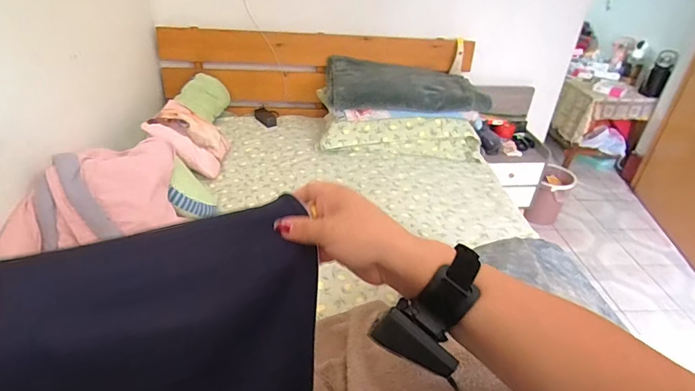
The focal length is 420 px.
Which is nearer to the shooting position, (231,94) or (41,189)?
(41,189)

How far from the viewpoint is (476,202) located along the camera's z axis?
1.516 metres

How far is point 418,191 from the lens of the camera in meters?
1.592

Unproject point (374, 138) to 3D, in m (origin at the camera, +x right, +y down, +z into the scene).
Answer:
(0.114, -0.240, 1.791)

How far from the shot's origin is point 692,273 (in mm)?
2098

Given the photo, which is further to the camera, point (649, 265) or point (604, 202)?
point (604, 202)

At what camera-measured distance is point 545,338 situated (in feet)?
0.944

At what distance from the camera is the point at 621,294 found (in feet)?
6.533

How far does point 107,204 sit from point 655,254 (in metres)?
2.556

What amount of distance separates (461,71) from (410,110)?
466 millimetres

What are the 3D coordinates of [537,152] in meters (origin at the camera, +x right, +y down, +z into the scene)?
(0.954, -0.216, 2.116)

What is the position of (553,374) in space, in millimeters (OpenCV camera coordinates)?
(138, 120, 283)

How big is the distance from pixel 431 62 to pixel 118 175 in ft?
4.755

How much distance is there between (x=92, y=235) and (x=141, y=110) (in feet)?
2.868

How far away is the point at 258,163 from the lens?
1.692 metres

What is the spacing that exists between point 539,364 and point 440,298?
0.079 metres

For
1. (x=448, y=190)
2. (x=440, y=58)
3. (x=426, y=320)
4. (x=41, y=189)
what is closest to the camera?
(x=426, y=320)

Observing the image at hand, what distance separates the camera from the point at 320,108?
208.0 centimetres

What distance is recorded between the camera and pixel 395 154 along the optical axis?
71.34 inches

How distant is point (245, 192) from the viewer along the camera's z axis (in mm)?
1497

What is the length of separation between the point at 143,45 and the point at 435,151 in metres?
1.335

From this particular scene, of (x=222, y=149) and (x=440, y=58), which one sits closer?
(x=222, y=149)

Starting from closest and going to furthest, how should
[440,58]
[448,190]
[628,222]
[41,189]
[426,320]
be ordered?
[426,320] → [41,189] → [448,190] → [440,58] → [628,222]
